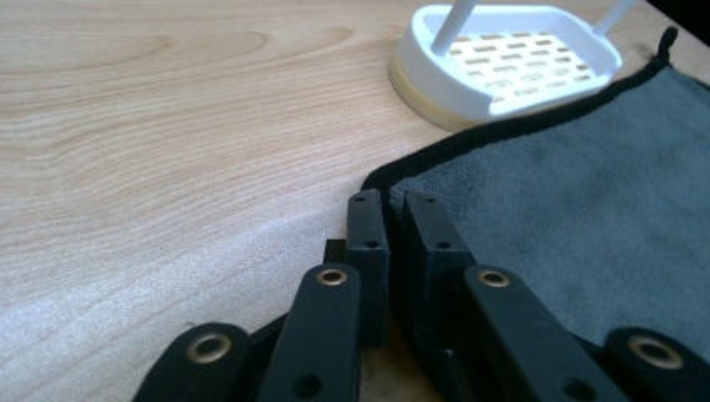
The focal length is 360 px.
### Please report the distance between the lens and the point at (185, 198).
11.2 cm or so.

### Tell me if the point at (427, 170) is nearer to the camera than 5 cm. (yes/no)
no

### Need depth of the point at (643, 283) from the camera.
Maybe 13.1 cm.

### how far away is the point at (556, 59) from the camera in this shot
Estimated at 23.0 cm.

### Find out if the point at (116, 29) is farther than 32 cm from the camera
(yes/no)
no

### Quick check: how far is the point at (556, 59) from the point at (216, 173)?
About 22.2 cm, straight-line.

